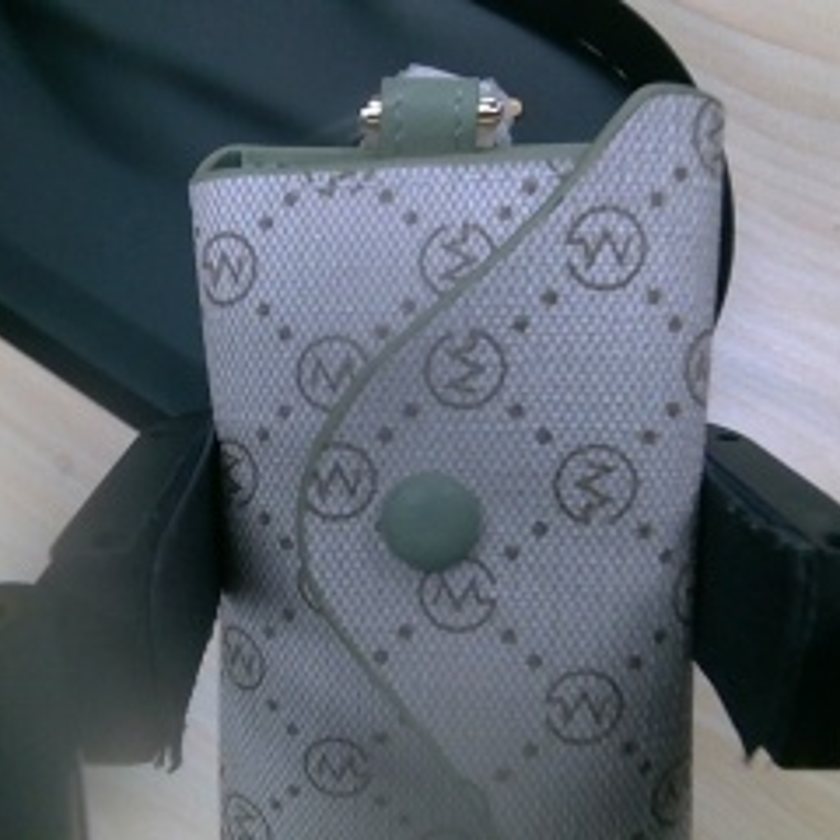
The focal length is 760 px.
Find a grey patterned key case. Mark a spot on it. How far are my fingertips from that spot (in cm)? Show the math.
Where the fingertips would meet: at (426, 463), depth ≈ 11.2 cm
Grey patterned key case: at (460, 526), depth ≈ 7.9 cm
Ahead = object depth - fingertip depth = 7.9 - 11.2 = -3.3 cm
Right of the fingertips ≈ 0.1 cm
Down from the fingertips ≈ 0.5 cm
Distance = √(ahead² + right² + down²) = √((-3.3)² + 0.1² + 0.5²) = 3.3 cm
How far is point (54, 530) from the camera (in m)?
0.236
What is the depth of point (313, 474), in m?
0.082
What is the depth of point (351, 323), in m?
0.079
